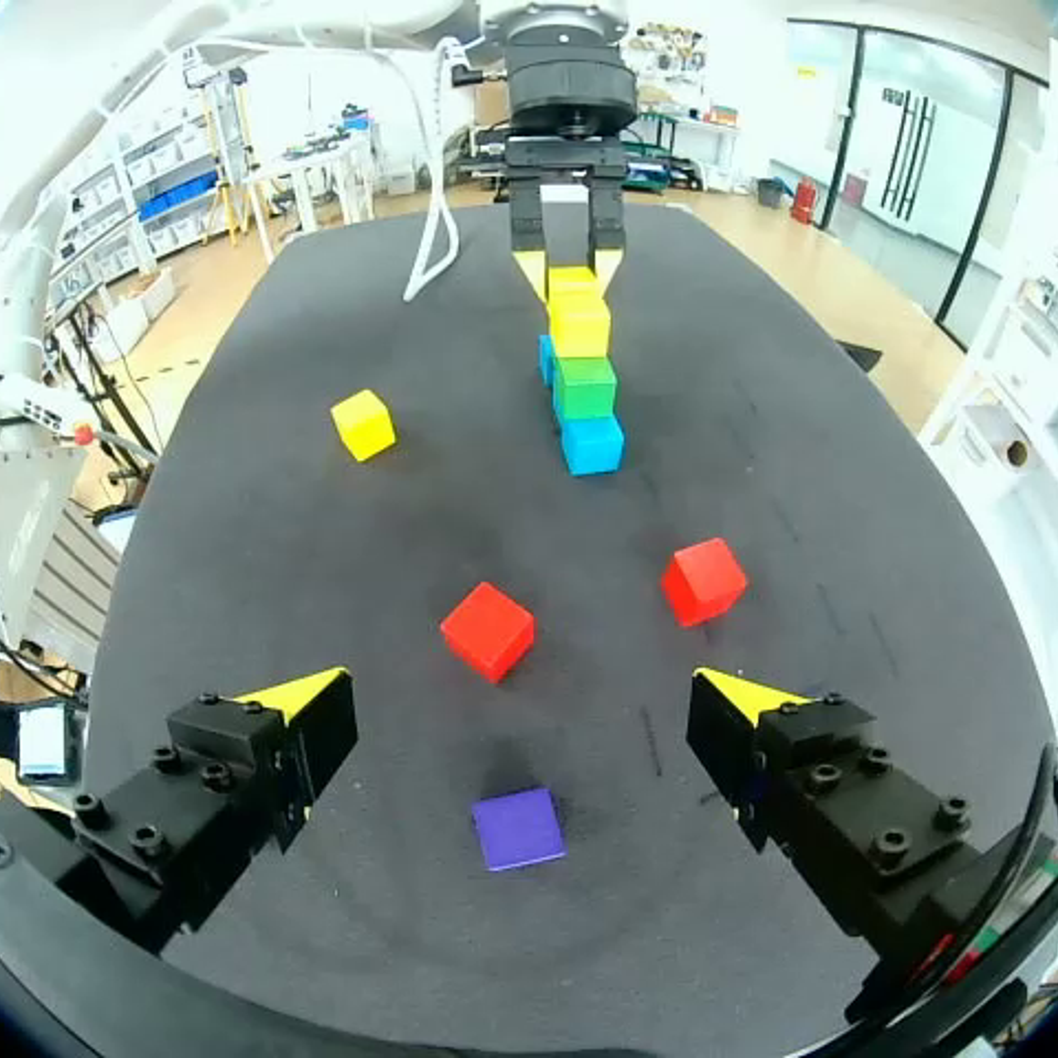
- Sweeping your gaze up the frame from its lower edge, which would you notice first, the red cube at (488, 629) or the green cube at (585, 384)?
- the red cube
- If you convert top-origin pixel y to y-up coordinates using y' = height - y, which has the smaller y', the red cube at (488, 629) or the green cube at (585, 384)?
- the red cube
